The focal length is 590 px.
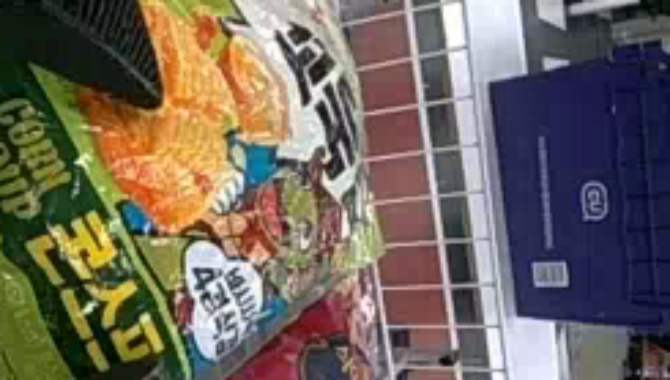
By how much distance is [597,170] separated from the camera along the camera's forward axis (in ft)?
3.503

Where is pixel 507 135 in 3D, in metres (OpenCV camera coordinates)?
(0.341, -0.108, 1.155)

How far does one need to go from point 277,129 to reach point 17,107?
104mm

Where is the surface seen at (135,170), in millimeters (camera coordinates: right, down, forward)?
(-58, -5, 180)

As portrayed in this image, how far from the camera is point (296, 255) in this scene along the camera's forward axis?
250 millimetres

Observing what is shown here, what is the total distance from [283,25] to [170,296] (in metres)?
0.135

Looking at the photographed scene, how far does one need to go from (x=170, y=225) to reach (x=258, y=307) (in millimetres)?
57

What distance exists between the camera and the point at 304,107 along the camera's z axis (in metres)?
0.262

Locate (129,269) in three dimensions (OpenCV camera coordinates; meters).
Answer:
(-0.058, 0.023, 0.173)

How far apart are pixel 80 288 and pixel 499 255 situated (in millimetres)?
1083

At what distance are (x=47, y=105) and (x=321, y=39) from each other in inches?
6.29

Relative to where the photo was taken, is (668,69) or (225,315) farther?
(668,69)

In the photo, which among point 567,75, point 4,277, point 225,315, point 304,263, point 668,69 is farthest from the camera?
point 567,75

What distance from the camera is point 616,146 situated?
3.413 feet

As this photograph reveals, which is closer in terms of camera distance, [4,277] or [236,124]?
[4,277]

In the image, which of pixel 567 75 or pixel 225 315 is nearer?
pixel 225 315

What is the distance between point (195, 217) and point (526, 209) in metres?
1.054

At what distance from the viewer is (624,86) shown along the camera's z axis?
1012 mm

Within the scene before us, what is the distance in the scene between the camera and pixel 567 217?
1114 mm

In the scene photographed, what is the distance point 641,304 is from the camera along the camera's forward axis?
3.470 feet

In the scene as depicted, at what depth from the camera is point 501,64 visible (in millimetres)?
1239

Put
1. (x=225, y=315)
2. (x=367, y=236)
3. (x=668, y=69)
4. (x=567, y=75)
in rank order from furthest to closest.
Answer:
1. (x=567, y=75)
2. (x=668, y=69)
3. (x=367, y=236)
4. (x=225, y=315)

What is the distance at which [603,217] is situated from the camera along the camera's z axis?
1075 mm
